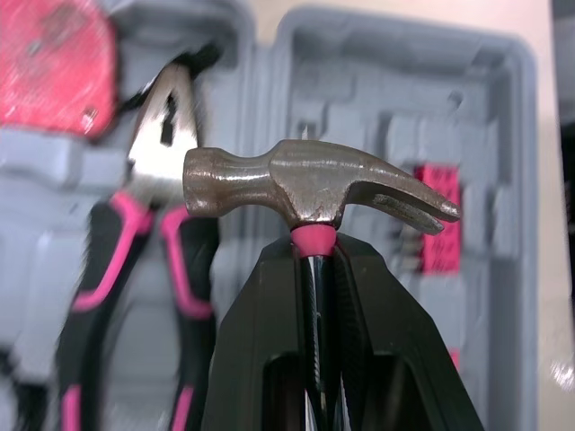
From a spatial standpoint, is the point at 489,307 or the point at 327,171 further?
the point at 489,307

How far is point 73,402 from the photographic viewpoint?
13.3 cm

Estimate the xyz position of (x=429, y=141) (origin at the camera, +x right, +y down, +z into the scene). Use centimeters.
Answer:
(6.3, -3.3, 15.4)

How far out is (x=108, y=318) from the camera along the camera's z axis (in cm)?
14.0

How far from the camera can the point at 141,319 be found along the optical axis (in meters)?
0.143

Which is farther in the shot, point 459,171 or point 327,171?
point 459,171

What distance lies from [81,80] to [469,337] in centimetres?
18.8

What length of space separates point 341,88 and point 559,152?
0.110m

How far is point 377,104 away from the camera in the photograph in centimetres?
15.6

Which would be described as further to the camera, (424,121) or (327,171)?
(424,121)

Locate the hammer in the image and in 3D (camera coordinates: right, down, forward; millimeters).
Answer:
[314,189], at (8, -8, 95)

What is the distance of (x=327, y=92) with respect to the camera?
0.154 m

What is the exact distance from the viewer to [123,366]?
0.467 ft

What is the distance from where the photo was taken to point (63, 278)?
145mm

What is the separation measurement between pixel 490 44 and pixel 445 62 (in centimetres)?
2.1

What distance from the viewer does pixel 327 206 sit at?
3.69 inches

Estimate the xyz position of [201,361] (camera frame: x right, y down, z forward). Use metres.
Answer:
(-0.032, 0.056, 0.139)

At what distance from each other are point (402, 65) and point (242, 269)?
11.4 cm
